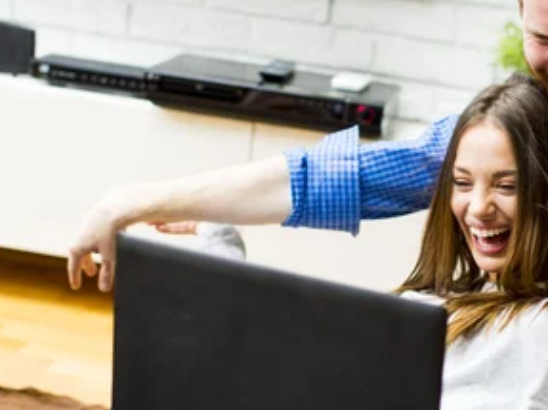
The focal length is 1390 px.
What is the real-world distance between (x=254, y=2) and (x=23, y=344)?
0.98 metres

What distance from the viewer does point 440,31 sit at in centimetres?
318

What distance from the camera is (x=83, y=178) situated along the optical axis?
3.06 m

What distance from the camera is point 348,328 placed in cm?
123

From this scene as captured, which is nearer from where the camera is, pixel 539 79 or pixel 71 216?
pixel 539 79

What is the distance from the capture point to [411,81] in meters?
3.22

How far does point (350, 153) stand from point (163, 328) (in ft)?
1.95

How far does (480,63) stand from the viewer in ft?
10.4

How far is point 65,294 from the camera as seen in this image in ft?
10.5

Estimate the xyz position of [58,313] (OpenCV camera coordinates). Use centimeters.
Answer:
(-47, 24, 305)

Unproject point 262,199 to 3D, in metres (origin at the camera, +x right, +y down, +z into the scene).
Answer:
(-0.01, -0.01, 1.83)

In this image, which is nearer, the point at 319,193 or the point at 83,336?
the point at 319,193

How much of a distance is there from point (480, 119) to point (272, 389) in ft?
1.84

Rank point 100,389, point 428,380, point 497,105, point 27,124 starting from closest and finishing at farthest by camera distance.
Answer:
point 428,380, point 497,105, point 100,389, point 27,124

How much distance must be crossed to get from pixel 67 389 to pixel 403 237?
78 cm

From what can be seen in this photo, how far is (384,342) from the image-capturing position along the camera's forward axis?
47.8 inches

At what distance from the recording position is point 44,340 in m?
2.86

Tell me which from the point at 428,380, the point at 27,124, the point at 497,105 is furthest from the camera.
the point at 27,124

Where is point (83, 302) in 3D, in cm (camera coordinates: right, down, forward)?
(-43, 22, 316)

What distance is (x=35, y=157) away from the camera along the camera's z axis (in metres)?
3.08

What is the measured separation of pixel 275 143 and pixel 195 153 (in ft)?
0.58

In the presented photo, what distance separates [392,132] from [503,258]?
1.41m

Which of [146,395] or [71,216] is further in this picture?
[71,216]
